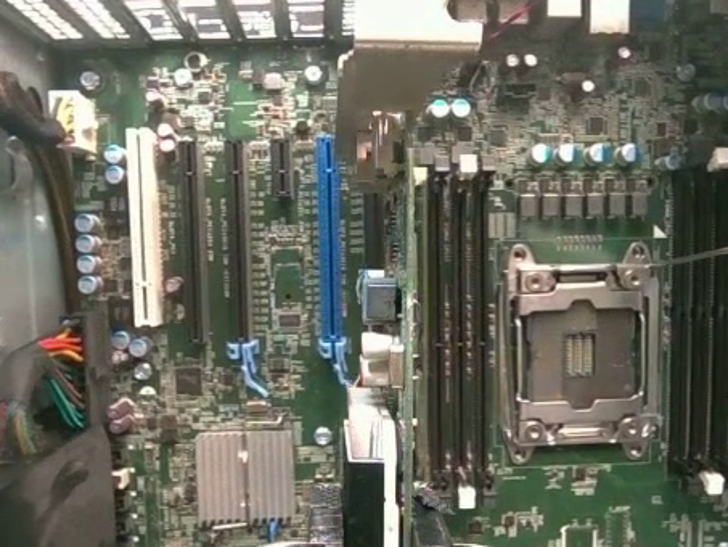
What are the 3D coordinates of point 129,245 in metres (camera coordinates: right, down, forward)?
(-0.107, -0.013, 0.285)

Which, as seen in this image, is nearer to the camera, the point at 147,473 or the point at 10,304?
the point at 10,304

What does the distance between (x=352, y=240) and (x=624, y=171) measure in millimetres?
129

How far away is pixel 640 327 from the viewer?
297 millimetres

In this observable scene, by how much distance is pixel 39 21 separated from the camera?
249mm

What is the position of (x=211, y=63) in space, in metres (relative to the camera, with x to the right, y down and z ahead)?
(-0.069, -0.094, 0.287)

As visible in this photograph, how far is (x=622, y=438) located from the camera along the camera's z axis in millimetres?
296

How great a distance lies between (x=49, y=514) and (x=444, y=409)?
16.9cm

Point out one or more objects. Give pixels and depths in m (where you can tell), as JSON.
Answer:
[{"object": "silver CPU socket", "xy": [580, 346], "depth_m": 0.296}, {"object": "green motherboard", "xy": [275, 158], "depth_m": 0.285}, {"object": "gpu", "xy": [367, 485]}, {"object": "blue connector strip", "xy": [330, 246], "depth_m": 0.286}]

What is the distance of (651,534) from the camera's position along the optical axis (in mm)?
303

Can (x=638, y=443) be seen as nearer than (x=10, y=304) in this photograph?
No

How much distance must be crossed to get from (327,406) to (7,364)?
135 mm

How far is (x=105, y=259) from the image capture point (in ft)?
0.932

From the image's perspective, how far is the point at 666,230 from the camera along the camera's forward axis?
0.983 ft

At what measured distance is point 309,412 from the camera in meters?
0.292

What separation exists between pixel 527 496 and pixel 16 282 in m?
0.245

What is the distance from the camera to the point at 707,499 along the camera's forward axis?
30.4cm
